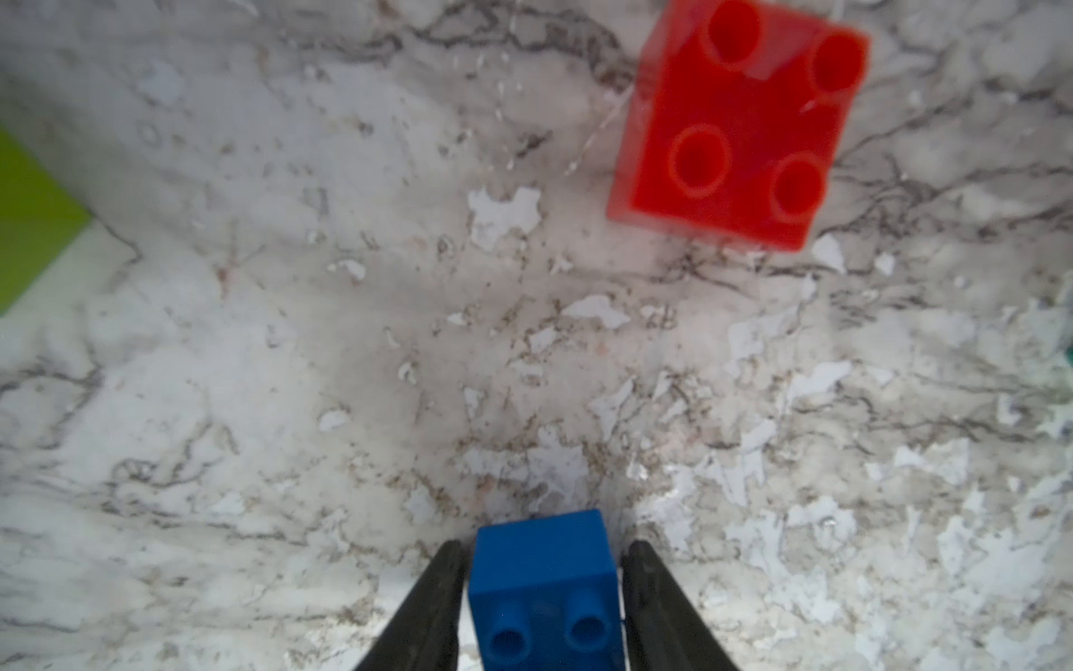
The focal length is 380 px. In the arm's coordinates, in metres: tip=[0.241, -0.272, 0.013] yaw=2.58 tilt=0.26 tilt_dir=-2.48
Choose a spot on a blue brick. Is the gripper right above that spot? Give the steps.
Blue brick: pixel (542, 585)
Spot straight below the gripper: (541, 555)
Offset right in the picture ≈ -0.001 m
Offset up in the picture ≈ 0.009 m (measured in the arm's xy plane; from this camera angle, the point appears below the landing spot)
Picture right, in the arm's axes = (cos(yaw), sin(yaw)) = (cos(2.58), sin(2.58)) = (-0.846, 0.533)
Picture up, in the arm's axes = (-sin(yaw), cos(yaw)) = (-0.533, -0.846)
Move = offset right × picture right + offset up × picture up = -0.001 × (-0.846, 0.533) + 0.009 × (-0.533, -0.846) = (-0.004, -0.008) m
Goal = tip + move = (0.241, -0.272) + (-0.004, -0.008) = (0.237, -0.280) m
Distance to move = √((-0.004)² + (-0.008)²) = 0.009 m
Lined up (within 0.02 m)? 0.009 < 0.02, so yes
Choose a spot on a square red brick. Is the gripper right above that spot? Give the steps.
Square red brick: pixel (736, 127)
Spot straight below the gripper: (541, 555)
Offset right in the picture ≈ 0.030 m
Offset up in the picture ≈ 0.087 m
Picture right, in the arm's axes = (cos(yaw), sin(yaw)) = (cos(2.58), sin(2.58)) = (-0.846, 0.533)
Picture up, in the arm's axes = (-sin(yaw), cos(yaw)) = (-0.533, -0.846)
Move = offset right × picture right + offset up × picture up = 0.030 × (-0.846, 0.533) + 0.087 × (-0.533, -0.846) = (-0.072, -0.058) m
Goal = tip + move = (0.241, -0.272) + (-0.072, -0.058) = (0.169, -0.330) m
Distance to move = √((-0.072)² + (-0.058)²) = 0.092 m
Lined up (within 0.02 m)? 0.092 ≥ 0.02, so no
